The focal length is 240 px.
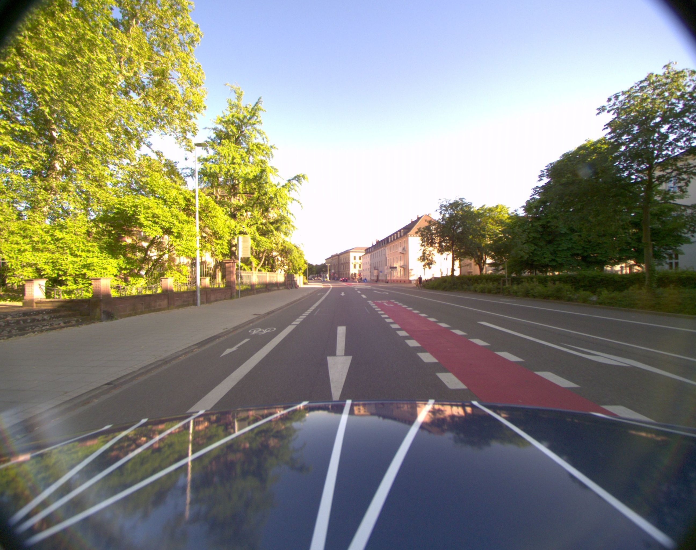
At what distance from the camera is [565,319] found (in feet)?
29.2

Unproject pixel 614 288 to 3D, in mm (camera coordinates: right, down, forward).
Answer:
(17748, 733, 16375)

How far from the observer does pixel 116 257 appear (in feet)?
39.7

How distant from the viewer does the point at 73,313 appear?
26.6 ft

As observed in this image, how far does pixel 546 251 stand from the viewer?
2319 centimetres

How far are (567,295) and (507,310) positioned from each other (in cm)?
621

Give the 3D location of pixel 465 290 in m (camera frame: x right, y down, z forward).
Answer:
(11.47, 1.32, 24.22)

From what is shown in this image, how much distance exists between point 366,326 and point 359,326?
8.6 inches

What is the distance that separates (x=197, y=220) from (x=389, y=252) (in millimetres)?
61235

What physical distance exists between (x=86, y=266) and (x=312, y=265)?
6639 cm

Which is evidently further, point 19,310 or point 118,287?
point 118,287

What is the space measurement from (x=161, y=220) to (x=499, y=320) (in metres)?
14.6

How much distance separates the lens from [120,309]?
349 inches

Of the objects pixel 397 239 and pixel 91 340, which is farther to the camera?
pixel 397 239

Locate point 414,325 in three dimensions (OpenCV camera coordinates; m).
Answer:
(2.19, 1.59, 8.21)

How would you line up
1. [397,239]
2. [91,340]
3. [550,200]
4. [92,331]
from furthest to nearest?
[397,239] > [550,200] > [92,331] > [91,340]

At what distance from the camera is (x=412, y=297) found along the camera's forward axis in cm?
1804

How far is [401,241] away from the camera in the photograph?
6124 cm

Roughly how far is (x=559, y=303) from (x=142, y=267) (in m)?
23.1

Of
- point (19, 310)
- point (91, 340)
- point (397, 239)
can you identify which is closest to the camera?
point (91, 340)

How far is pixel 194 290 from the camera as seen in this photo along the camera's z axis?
15.6 m

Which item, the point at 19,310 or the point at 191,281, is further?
the point at 191,281

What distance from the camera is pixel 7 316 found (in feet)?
23.8
